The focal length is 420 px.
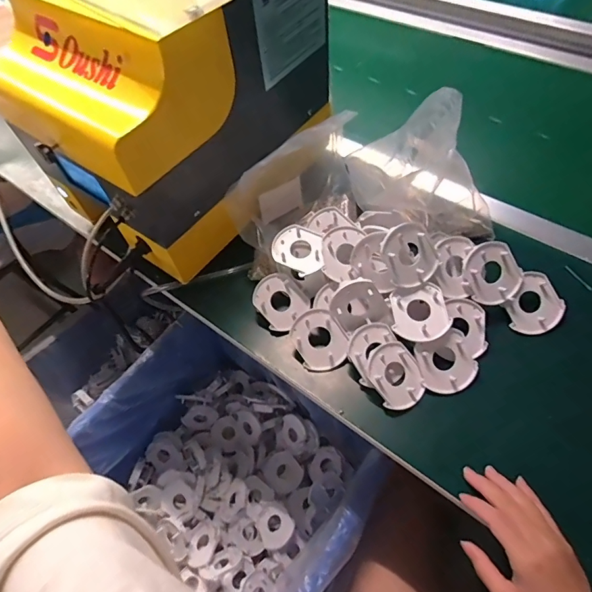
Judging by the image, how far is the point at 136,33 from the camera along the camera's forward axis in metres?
0.349

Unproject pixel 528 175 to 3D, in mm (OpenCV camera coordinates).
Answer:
(680, -351, 1215)

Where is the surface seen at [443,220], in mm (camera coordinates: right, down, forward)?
(201, -103, 569)

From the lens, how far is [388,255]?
0.451m

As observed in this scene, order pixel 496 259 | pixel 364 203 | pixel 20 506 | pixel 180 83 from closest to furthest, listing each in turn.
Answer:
pixel 20 506 → pixel 180 83 → pixel 496 259 → pixel 364 203

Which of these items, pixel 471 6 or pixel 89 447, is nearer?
pixel 89 447

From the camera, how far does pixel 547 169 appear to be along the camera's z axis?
1.150 metres

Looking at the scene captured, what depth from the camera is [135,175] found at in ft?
1.268

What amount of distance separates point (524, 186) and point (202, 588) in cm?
130.2

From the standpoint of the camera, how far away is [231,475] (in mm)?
772

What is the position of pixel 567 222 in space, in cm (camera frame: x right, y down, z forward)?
(81.6, -22.0, 124.6)

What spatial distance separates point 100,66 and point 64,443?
0.343 m

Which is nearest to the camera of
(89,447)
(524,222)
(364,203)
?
(364,203)

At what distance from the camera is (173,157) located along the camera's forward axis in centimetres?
41.5

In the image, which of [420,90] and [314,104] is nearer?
[314,104]

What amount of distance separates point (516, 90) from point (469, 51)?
0.147 metres

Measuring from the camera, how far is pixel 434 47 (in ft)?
3.300

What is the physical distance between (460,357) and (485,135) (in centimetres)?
95.8

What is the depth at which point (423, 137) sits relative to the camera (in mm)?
539

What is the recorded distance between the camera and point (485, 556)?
1.224 feet

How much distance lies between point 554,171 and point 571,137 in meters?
0.145

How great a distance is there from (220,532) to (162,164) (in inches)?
24.54

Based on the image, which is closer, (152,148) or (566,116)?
(152,148)
